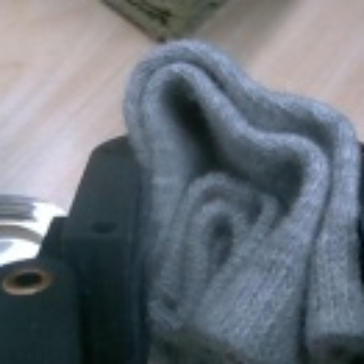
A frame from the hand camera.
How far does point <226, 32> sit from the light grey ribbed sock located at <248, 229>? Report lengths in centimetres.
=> My estimate is 17.5 cm.
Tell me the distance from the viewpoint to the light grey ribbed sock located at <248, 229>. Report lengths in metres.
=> It's about 0.093 m away.
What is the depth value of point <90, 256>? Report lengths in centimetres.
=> Around 7.6 cm.
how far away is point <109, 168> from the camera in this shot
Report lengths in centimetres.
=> Point <109, 168> sits about 9.4 cm away.
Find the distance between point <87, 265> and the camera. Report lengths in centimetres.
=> Somewhere near 7.6 cm.
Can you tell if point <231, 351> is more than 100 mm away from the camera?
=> no
